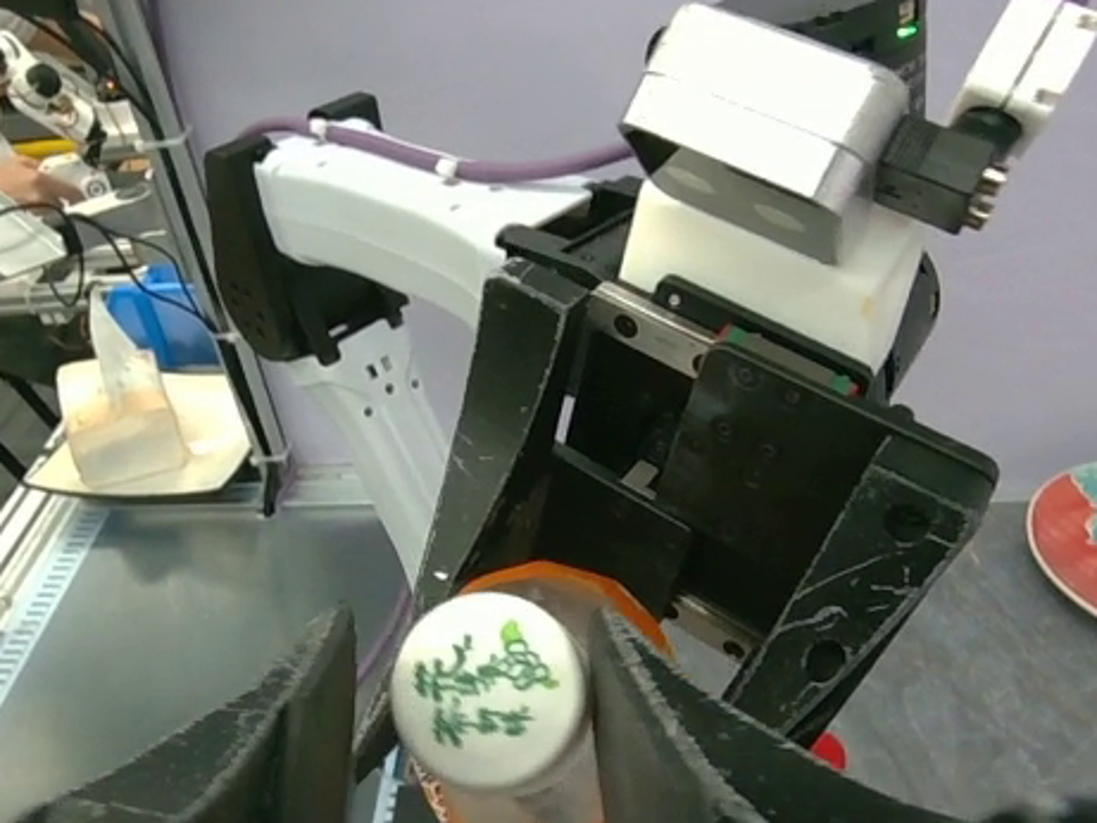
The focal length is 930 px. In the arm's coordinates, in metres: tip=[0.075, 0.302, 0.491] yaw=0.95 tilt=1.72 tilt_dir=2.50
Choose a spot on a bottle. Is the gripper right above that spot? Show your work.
Bottle: at (493, 679)
Where the gripper would land: (473, 633)
Gap right in the picture ~ 0.003 m
Gap up in the picture ~ -0.013 m
Picture right, in the arm's axes = (cos(yaw), sin(yaw)) = (cos(0.95), sin(0.95)) = (0.582, 0.813)
Picture up, in the arm's axes = (-sin(yaw), cos(yaw)) = (-0.813, 0.582)
Move = gap right * picture right + gap up * picture up = 0.003 * (0.582, 0.813) + (-0.013) * (-0.813, 0.582) = (0.012, -0.005) m
Goal = tip + move = (0.075, 0.302) + (0.012, -0.005) = (0.087, 0.297) m
Length of the move = sqrt(0.012**2 + (-0.005)**2) = 0.013 m
Lined up (within 0.02 m)? 0.013 < 0.02, so yes
